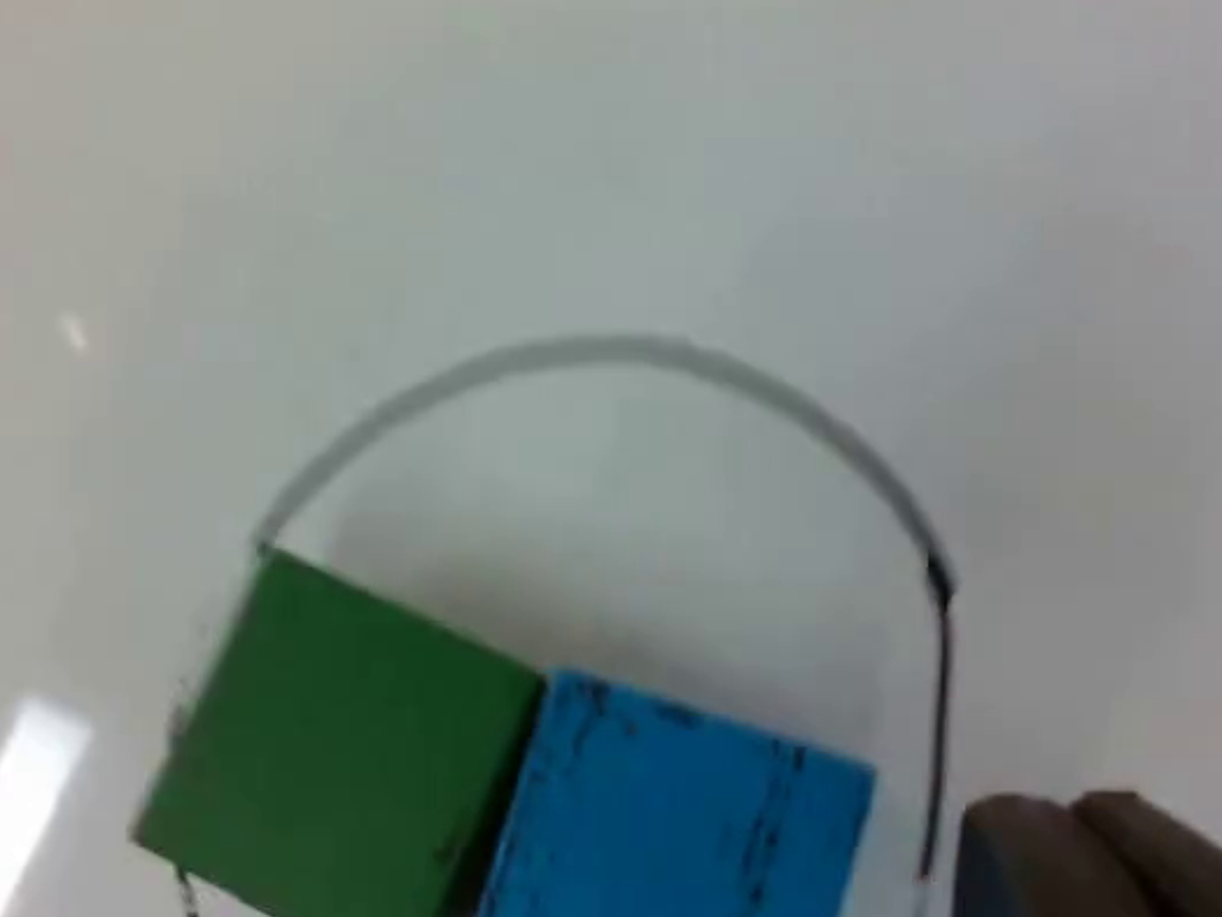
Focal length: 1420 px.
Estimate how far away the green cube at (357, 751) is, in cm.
21.0
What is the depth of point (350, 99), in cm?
29.7
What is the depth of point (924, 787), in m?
0.248
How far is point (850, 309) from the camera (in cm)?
26.8
